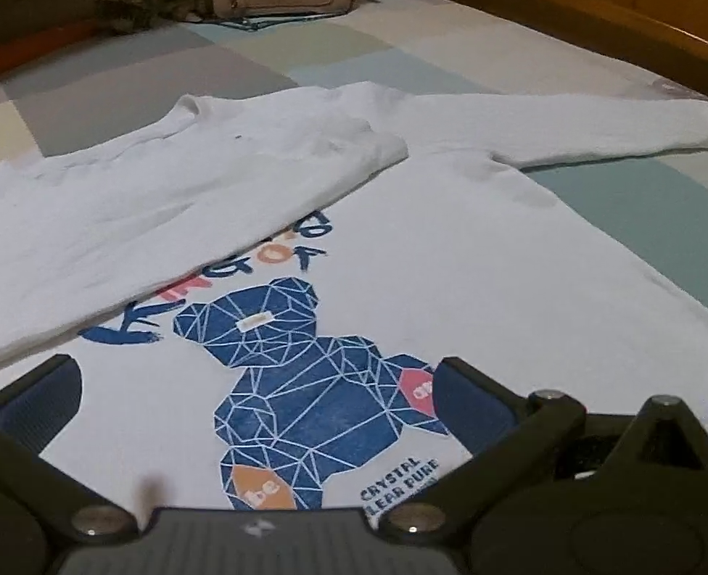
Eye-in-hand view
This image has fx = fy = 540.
Operator: Check whether the point at (198, 323) lies at a greater depth than the point at (118, 113). Write 1 for yes and 0 for no.
Robot: 0
Operator: Give me the depth of the point at (357, 212).
Robot: 31.2cm
Operator: Are the camera and the point at (518, 307) separated by more than 14cm? Write 1 for yes and 0 for no.
Robot: 1
Operator: Which one is less deep in the scene, the point at (401, 7) or the point at (315, 156)?
Robot: the point at (315, 156)
Operator: what depth is the point at (241, 80) at
Robot: 46.5cm
Operator: Measure the point at (315, 156) to the point at (118, 113), straight line.
Robot: 18.6cm
